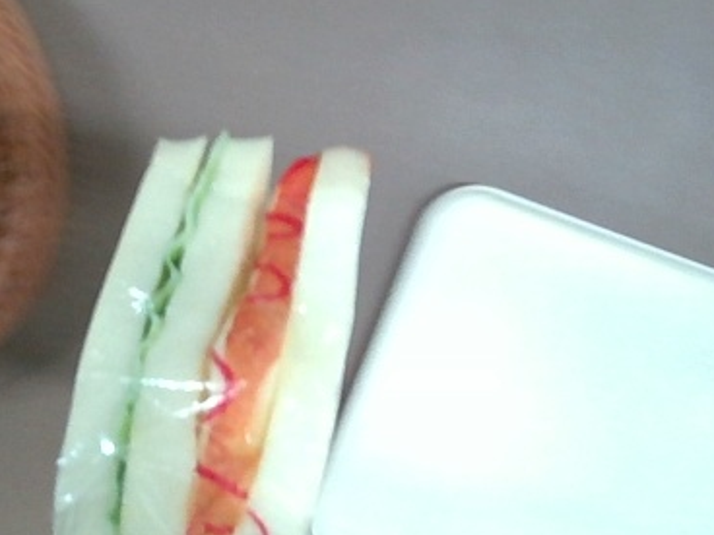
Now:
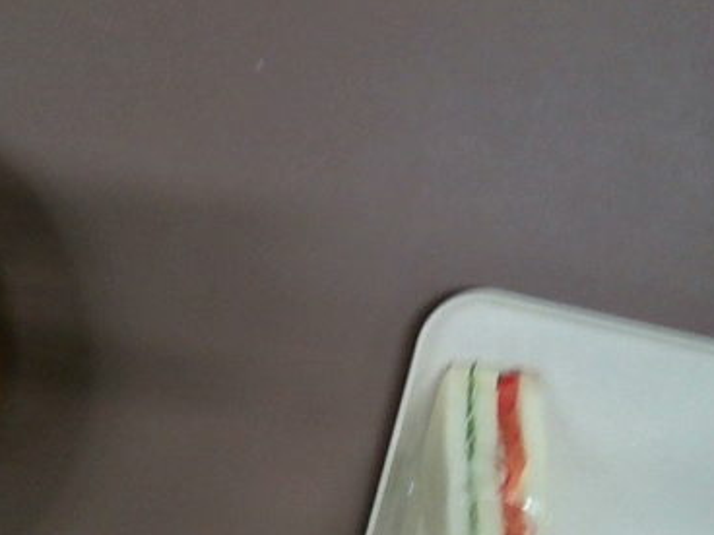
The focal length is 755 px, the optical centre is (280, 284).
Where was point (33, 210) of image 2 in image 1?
[101, 65]
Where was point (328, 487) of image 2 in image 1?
hidden
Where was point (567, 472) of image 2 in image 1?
[535, 352]
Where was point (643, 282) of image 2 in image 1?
[623, 194]
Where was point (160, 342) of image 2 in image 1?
hidden
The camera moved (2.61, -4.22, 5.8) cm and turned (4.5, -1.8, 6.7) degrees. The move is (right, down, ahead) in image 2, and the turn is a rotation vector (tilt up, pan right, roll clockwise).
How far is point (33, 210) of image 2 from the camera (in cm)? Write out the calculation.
Match in image 1: (101, 65)
Lens distortion: small
With the camera's turn undone = (101, 65) rotated by (-4.5, 1.8, -6.7) degrees = (109, 149)
Parallax in x = 109 − 33 = 76 px
Pixels from centre = 109 − 280 = -171 px
Depth = (focal length × move right − pixels from centre × move ahead) ÷ parallax = (755 × 2.61 − (-171) × 5.8) ÷ 76 = (1970.55 − (-991.8)) ÷ 76 = 2962.35 ÷ 76 = 39.0 cm
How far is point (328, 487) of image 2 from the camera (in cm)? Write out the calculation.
Match in image 1: hidden, so can't triangulate
Depth by eye ≈ 41.5 cm
